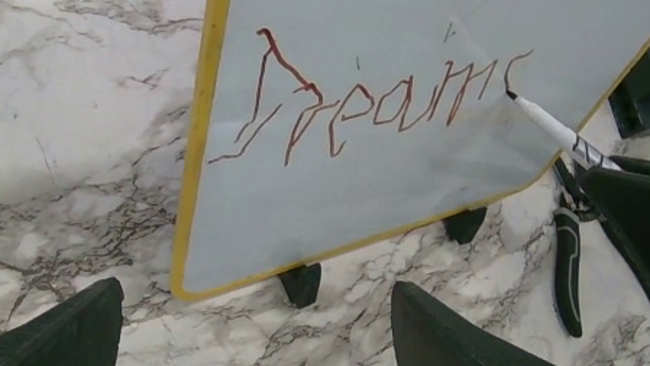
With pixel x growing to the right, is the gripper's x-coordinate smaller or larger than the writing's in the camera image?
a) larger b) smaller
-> b) smaller
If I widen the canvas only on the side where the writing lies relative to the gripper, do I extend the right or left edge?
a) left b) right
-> b) right
